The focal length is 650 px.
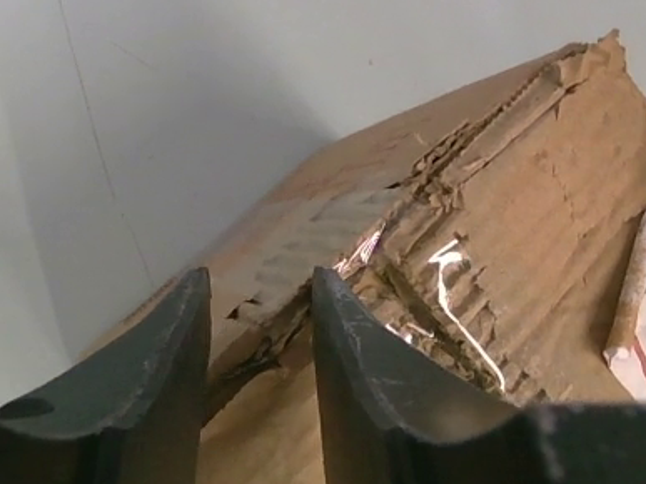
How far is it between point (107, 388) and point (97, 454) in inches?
1.24

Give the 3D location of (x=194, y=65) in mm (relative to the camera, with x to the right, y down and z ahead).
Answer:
(-66, -91, 327)

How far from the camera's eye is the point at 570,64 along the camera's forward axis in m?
0.175

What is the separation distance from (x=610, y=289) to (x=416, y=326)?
57mm

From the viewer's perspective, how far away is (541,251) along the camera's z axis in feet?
0.567

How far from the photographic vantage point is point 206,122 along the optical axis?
32.9 centimetres

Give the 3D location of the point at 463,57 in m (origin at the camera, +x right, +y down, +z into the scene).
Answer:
(0.082, -0.109, 0.384)

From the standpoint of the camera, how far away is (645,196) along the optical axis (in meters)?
0.186

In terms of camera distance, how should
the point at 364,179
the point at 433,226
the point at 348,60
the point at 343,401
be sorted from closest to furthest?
1. the point at 343,401
2. the point at 433,226
3. the point at 364,179
4. the point at 348,60

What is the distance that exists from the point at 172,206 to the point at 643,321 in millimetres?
216

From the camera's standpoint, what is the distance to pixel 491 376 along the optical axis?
0.166m

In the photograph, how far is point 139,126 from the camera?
1.039 ft

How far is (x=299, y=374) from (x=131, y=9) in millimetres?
239

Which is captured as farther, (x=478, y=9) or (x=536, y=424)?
(x=478, y=9)

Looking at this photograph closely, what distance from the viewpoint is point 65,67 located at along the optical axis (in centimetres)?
30.4

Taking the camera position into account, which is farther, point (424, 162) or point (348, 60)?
point (348, 60)

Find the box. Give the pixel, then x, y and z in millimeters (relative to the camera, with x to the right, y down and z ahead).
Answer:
(511, 237), at (47, -1, 169)

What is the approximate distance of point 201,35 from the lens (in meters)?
0.329
